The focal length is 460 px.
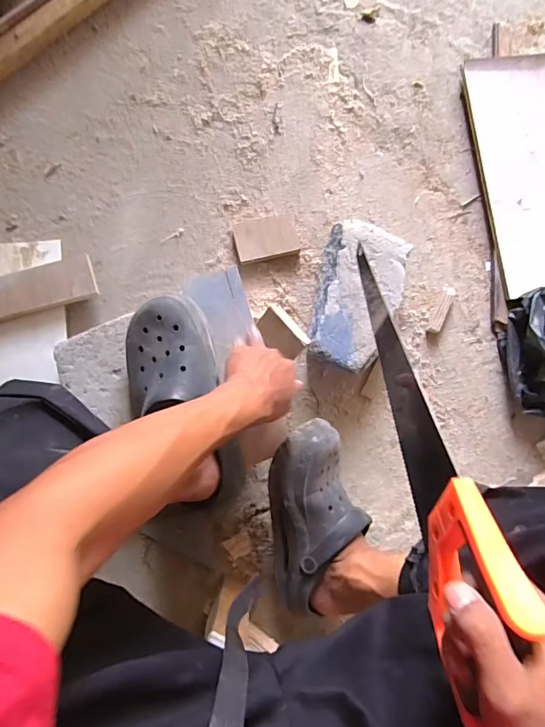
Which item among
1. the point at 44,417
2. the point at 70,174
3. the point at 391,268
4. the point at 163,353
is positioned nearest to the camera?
the point at 44,417

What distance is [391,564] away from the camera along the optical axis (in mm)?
543

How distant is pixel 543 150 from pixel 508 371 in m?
0.37

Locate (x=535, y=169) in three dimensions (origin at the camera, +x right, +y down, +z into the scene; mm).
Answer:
(427, -314, 740)

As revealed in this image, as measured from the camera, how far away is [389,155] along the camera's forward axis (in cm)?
75.3

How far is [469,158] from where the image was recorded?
0.75 metres

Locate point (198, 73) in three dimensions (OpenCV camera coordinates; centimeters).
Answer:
(-12.1, -47.7, 74.9)

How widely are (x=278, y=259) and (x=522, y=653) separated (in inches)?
23.01

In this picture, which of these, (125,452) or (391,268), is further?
(391,268)

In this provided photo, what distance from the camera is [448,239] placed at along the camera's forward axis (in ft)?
2.45

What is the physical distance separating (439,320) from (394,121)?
34.2cm

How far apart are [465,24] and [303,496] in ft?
2.70

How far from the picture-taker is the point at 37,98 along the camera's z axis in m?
0.73

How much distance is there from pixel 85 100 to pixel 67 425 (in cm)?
58.9

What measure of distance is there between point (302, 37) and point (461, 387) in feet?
2.08

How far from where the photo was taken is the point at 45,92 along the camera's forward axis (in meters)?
0.73

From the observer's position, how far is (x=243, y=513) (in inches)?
26.70

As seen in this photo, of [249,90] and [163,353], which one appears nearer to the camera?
[163,353]

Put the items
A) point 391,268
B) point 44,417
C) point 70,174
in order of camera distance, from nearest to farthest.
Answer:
1. point 44,417
2. point 391,268
3. point 70,174

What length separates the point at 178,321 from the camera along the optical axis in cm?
55.4

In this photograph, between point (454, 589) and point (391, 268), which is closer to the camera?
point (454, 589)

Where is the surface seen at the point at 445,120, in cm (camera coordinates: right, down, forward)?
(28.8, -40.5, 76.0)

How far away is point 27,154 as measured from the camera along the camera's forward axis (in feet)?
2.38
